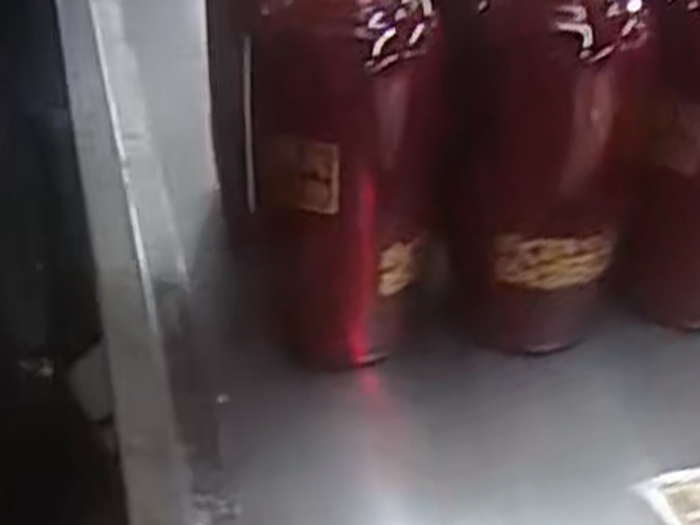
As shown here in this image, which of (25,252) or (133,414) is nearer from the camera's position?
(133,414)

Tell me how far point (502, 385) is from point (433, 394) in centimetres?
3.1

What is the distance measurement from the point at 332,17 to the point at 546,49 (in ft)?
0.30

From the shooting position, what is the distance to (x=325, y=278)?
21.26 inches

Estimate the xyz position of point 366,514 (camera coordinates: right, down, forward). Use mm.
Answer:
(7, 102, 486)

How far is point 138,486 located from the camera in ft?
1.60

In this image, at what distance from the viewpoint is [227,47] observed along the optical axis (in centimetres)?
64.1

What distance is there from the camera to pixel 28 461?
75.4cm

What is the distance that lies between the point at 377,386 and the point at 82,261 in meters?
0.65

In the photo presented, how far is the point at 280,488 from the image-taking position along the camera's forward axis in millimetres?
498

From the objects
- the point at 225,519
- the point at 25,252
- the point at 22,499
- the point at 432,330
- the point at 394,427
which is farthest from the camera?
the point at 25,252

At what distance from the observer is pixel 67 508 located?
0.74 m

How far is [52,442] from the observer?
2.524ft

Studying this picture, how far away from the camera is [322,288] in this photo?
545 mm

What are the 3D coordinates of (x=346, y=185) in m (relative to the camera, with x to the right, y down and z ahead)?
(-0.002, -0.032, 0.496)

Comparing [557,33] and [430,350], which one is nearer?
[557,33]

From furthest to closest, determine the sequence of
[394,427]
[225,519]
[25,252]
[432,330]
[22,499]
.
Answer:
[25,252] → [22,499] → [432,330] → [394,427] → [225,519]

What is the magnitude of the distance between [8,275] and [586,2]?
29.97 inches

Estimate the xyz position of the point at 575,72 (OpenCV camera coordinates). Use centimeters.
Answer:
(9.7, -8.1, 51.9)

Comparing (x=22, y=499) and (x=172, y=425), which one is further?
(x=22, y=499)

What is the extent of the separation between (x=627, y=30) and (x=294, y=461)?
9.09 inches

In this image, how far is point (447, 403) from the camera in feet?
1.77

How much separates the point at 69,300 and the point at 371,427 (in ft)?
2.32
